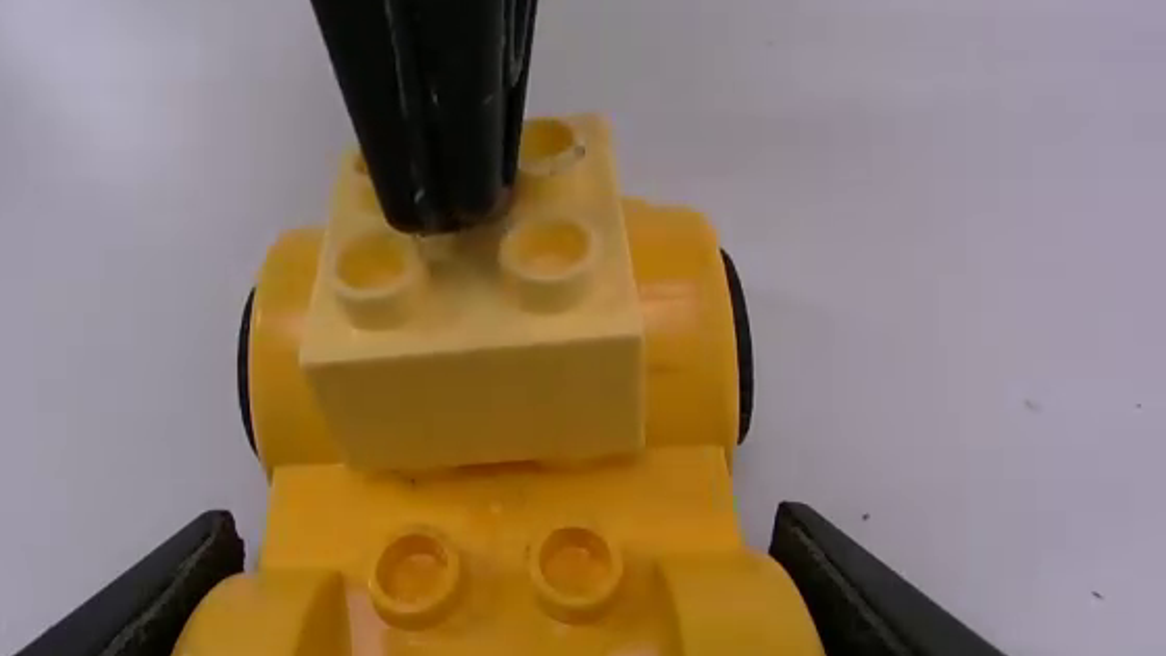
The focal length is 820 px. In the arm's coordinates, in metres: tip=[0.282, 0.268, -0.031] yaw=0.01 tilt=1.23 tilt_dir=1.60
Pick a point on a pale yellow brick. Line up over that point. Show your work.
Pale yellow brick: pixel (479, 392)
Spot straight below the gripper: (508, 554)
Offset right in the picture ≈ -0.002 m
Offset up in the picture ≈ 0.006 m
Picture right, in the arm's axes = (cos(yaw), sin(yaw)) = (cos(0.01), sin(0.01)) = (1.000, 0.010)
Picture up, in the arm's axes = (-sin(yaw), cos(yaw)) = (-0.010, 1.000)
Move = offset right · picture right + offset up · picture up = -0.002 · (1.000, 0.010) + 0.006 · (-0.010, 1.000) = (-0.002, 0.006) m
New position = tip + move = (0.282, 0.268) + (-0.002, 0.006) = (0.280, 0.274) m
Distance to move = √((-0.002)² + 0.006²) = 0.006 m
Lined up before the move (within 0.02 m)? 0.006 < 0.02, so yes
